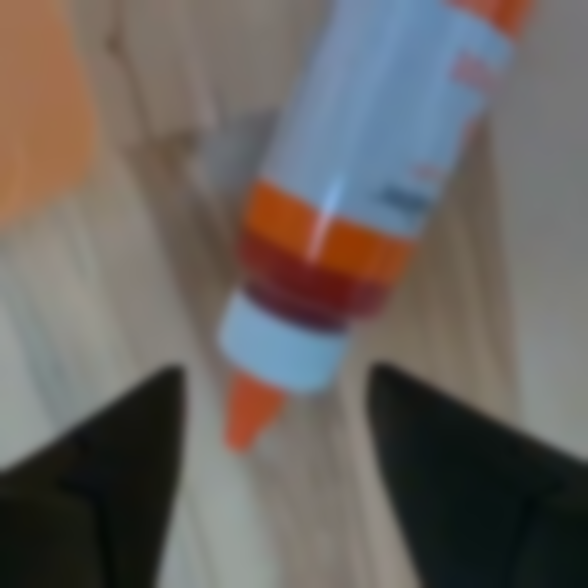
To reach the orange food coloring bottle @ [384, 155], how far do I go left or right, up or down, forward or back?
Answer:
0.015m to the right / 0.048m up / 0.007m back
